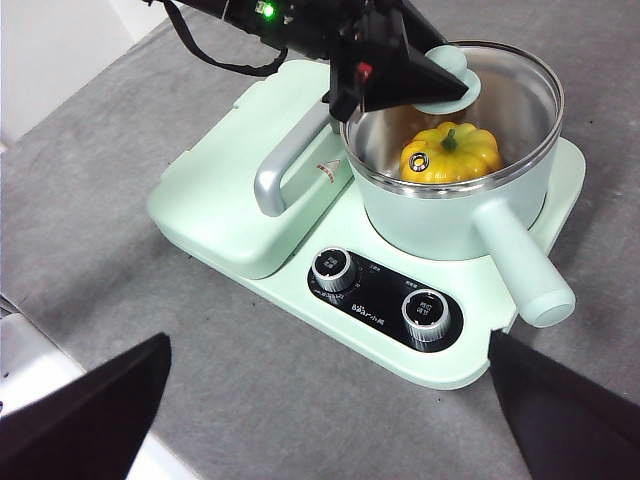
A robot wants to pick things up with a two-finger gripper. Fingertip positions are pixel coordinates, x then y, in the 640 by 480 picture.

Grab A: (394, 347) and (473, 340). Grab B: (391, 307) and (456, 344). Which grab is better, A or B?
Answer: B

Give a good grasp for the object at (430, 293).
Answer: [[390, 324], [466, 313]]

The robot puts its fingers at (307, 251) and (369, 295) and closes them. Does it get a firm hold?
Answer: Yes

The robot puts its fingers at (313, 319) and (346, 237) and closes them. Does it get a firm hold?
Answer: No

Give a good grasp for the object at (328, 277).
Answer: [[309, 292], [360, 254]]

